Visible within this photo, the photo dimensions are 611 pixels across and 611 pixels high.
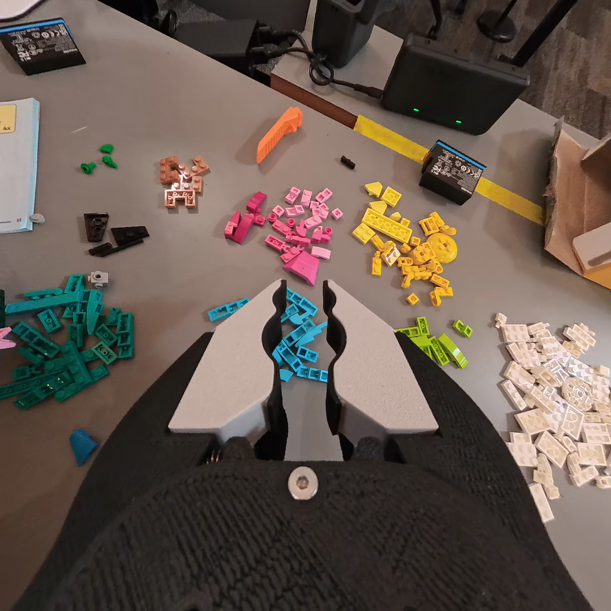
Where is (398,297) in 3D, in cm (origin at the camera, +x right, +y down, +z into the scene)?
(8.3, -0.7, 22.9)

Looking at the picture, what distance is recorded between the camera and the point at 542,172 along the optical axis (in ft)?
0.984

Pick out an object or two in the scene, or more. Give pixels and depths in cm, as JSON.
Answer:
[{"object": "light-blue bricks", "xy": [297, 335], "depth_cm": 20.3}, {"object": "smooth matt table", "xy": [185, 105], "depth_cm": 24.9}]

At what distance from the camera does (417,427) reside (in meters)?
0.064

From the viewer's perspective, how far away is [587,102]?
4.889ft

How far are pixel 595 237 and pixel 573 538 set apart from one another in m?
0.260

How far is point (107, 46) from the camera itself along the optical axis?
0.254 m

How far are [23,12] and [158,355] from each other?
36.2 centimetres

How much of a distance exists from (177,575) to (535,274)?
34.1cm

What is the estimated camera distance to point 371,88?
0.279 meters

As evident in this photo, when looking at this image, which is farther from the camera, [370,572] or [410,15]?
[410,15]

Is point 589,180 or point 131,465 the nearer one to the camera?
point 131,465

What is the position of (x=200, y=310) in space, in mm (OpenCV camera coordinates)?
(-82, 4, 200)

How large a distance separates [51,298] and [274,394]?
201 mm

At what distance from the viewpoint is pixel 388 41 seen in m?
0.321

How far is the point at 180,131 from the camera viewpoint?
24.1 centimetres

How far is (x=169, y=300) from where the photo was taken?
0.652 ft

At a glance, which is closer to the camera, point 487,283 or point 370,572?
point 370,572
